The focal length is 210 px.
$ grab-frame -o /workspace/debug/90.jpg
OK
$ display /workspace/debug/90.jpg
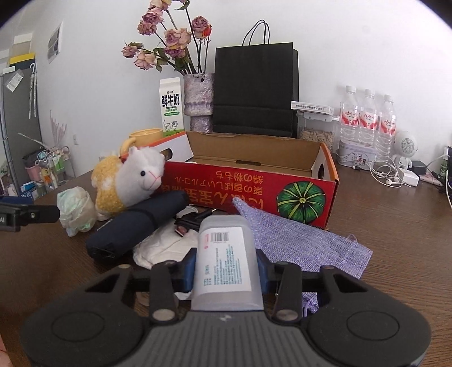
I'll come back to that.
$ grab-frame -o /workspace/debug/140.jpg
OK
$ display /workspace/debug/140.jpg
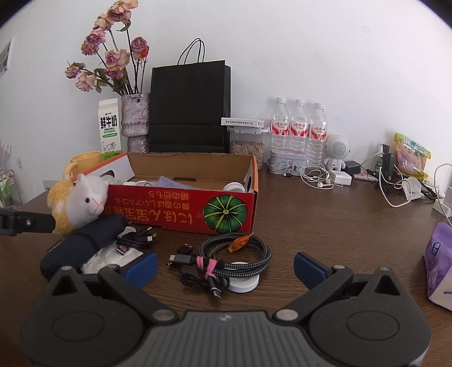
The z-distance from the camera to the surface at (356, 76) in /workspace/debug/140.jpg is 52.1 centimetres.
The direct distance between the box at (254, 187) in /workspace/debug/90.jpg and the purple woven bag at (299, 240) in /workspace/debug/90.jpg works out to 8.7 centimetres.
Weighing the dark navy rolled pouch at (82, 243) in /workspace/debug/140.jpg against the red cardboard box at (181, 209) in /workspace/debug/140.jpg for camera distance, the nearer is the dark navy rolled pouch.
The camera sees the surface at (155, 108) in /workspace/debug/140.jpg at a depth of 60.1 centimetres.
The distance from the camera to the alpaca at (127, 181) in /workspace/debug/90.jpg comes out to 24.1 centimetres.
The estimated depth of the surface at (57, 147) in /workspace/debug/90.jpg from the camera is 152.2 centimetres.
